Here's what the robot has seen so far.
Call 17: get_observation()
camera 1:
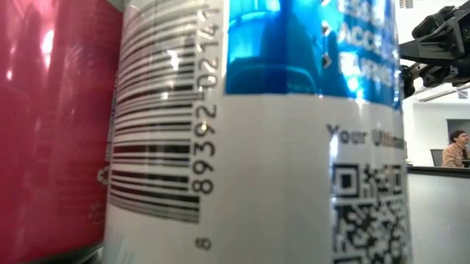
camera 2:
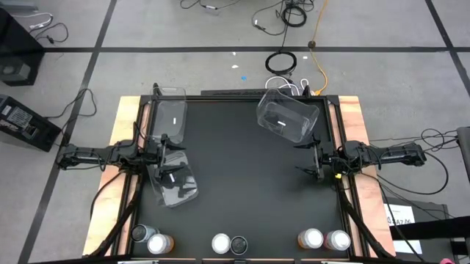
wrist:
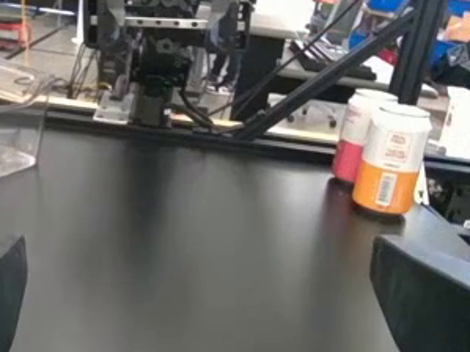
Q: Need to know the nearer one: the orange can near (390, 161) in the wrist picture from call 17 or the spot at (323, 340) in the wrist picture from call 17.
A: spot at (323, 340) in the wrist picture from call 17
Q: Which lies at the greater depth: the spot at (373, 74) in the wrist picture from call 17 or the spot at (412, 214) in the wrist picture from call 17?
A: spot at (373, 74) in the wrist picture from call 17
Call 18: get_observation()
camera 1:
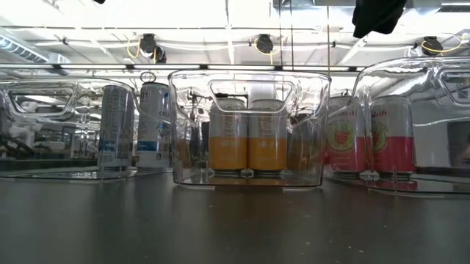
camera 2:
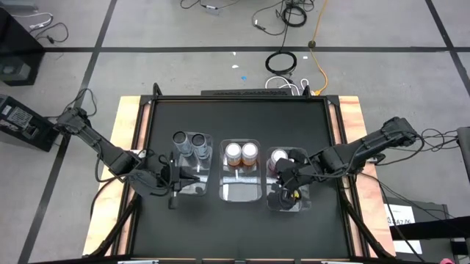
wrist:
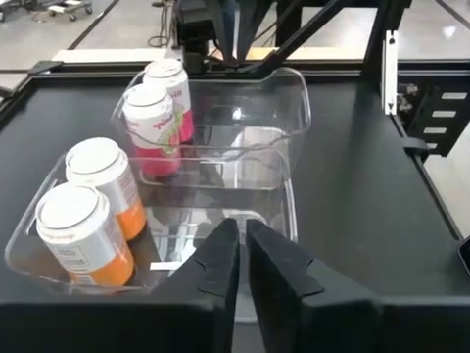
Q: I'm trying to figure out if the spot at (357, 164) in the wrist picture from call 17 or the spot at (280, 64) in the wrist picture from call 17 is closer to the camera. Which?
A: spot at (357, 164) in the wrist picture from call 17
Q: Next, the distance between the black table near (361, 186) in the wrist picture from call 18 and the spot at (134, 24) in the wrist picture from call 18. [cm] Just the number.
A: 373.1
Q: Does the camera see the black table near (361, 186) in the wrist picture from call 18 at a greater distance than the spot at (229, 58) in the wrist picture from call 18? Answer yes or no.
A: yes
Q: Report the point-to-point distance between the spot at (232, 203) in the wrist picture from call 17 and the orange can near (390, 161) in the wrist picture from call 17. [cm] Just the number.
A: 19.9
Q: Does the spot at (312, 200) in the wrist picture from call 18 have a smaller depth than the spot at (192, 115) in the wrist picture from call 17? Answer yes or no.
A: yes
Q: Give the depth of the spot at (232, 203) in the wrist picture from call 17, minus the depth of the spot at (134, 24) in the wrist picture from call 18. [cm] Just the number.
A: -290.7
